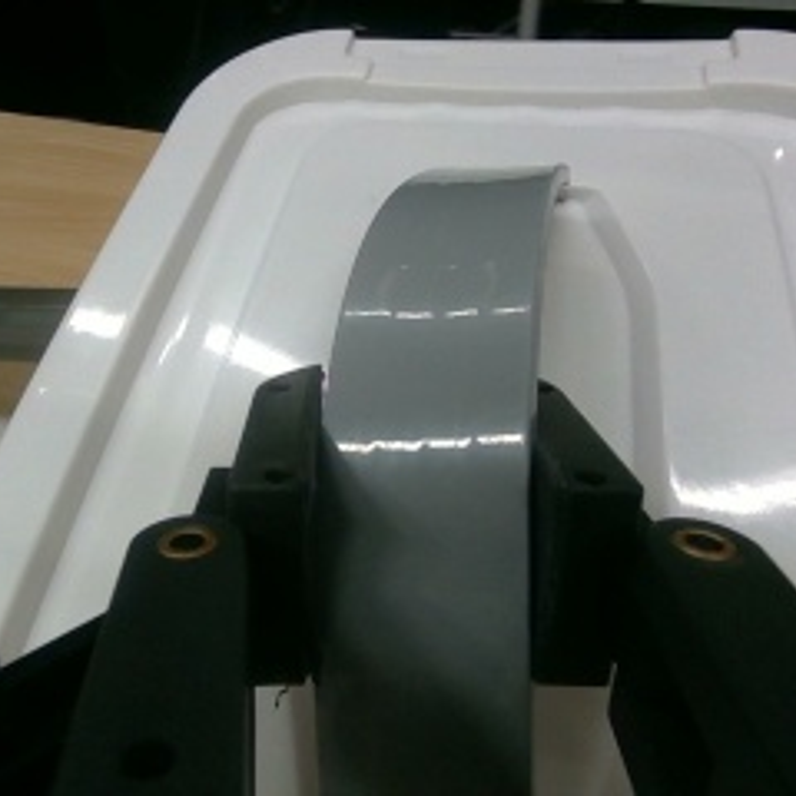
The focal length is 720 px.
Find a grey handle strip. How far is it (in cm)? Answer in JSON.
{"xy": [432, 412], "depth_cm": 9.2}
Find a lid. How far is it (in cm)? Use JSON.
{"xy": [794, 333], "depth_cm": 16.1}
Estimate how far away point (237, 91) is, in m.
0.219
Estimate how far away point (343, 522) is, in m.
0.090
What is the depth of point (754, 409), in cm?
14.6
